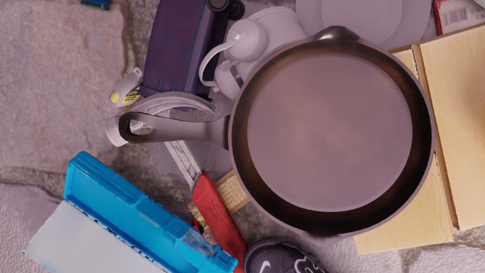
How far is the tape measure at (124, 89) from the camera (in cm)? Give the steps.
Edges: (111, 102), (142, 72)
Physical size ≈ 5.9 cm
Apparent size = √((142 - 111)² + (102 - 72)²) = 43 px
Focal length ≈ 490 px
Depth = focal length · physical size / apparent size = 490 · 5.9 / 43 = 67.2 cm
